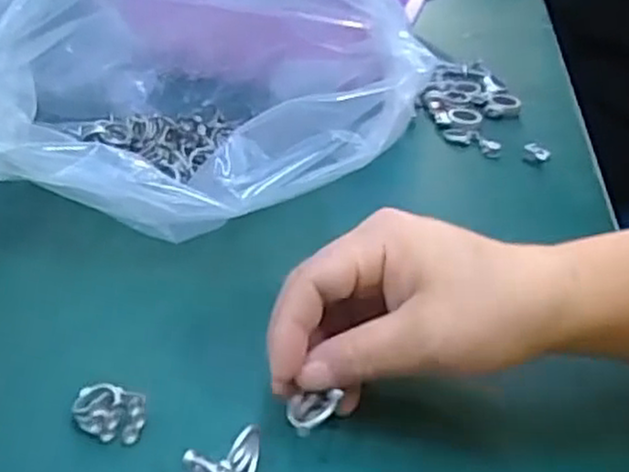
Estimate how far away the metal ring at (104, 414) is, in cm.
29.7
